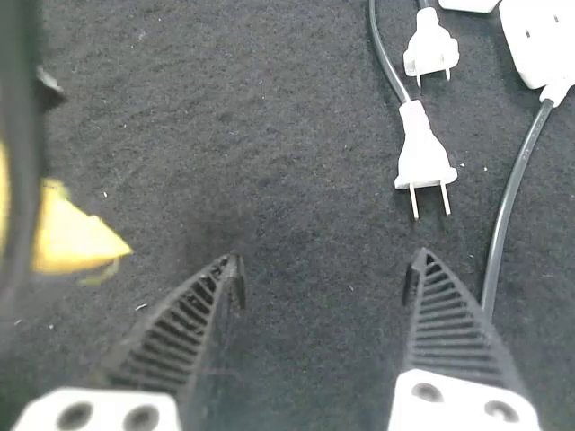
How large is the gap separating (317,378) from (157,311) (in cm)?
7.9

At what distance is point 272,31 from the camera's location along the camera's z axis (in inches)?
7.94

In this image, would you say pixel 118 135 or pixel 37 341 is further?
pixel 118 135

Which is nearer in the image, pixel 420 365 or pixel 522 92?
pixel 420 365

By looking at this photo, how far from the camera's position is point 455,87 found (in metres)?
0.200

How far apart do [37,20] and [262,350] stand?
18.5 cm

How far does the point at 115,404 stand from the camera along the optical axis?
7.4 cm

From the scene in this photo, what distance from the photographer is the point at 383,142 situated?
0.187 metres

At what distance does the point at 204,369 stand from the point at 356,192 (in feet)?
0.359

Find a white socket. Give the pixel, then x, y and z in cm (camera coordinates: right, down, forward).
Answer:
(544, 37), at (12.0, -8.0, 18.8)

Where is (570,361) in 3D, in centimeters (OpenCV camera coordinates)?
(11.4, 6.0, 16.0)

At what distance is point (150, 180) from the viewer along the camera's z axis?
0.173 meters

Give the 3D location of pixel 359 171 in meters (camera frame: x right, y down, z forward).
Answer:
(0.034, -0.018, 0.181)

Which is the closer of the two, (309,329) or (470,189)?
(309,329)

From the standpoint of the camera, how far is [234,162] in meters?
0.178

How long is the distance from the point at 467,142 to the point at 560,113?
0.053 m

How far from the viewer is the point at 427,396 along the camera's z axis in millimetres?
77

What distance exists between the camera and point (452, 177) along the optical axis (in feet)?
0.553

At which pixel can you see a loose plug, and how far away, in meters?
[422, 167], 0.170 meters
